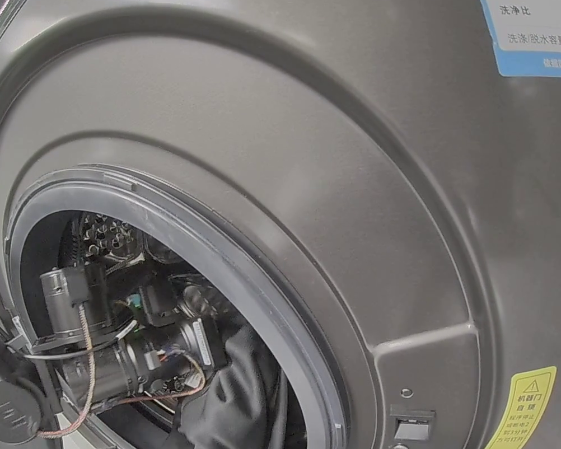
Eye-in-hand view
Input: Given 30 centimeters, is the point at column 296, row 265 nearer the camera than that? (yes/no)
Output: yes
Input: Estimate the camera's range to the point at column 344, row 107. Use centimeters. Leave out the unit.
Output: 8.6
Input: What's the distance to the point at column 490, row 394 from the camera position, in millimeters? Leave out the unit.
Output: 88
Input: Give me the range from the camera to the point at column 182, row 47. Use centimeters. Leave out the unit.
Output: 9.7
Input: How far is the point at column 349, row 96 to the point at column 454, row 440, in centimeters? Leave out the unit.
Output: 14.7
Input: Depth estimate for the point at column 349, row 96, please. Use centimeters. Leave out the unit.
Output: 8.4
